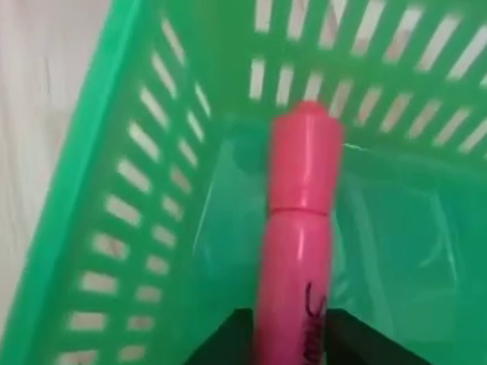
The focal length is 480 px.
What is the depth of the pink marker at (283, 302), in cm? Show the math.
Physical span ≈ 1.3 cm
Edge pixels: (257, 300), (325, 306)
Span in pixels = √((325 - 257)² + (306 - 300)²) = 68 px
Depth = focal length · physical span / span in pixels = 480 · 1.3 / 68 = 9.2 cm
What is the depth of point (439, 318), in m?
0.126
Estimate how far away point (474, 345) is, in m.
0.125
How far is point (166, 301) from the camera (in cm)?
12.3
